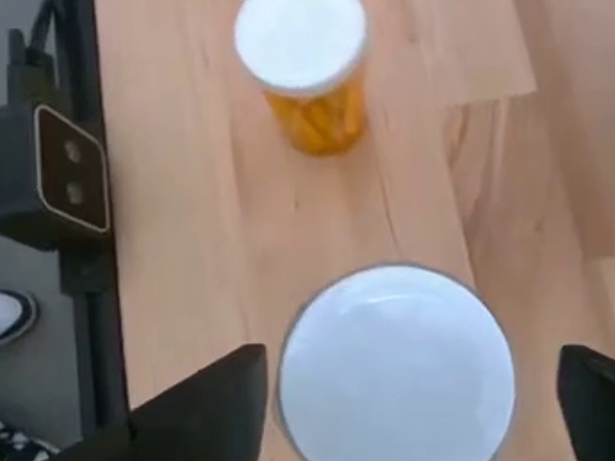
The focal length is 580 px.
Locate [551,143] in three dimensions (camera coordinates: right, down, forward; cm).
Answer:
(10.6, -3.8, 24.3)

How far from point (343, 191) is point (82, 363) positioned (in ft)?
0.435

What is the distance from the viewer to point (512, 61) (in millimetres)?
256

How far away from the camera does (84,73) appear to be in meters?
0.291

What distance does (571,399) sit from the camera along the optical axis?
0.095 m

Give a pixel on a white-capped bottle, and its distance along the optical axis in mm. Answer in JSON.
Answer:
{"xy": [303, 36], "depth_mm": 200}

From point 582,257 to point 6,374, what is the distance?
1.151 metres

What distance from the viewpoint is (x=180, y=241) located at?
260mm

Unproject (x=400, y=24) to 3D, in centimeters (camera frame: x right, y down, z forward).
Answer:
(4.3, -9.5, 27.0)

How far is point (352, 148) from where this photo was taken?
25.8cm

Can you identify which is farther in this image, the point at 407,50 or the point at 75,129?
the point at 407,50

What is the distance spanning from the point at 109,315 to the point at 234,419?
0.607ft

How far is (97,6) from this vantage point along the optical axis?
0.985ft

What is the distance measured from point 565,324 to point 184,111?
192mm

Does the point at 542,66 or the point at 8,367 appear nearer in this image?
the point at 542,66

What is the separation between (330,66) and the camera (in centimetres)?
19.6

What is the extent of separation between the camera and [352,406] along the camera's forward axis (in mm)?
119

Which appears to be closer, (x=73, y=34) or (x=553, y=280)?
(x=553, y=280)
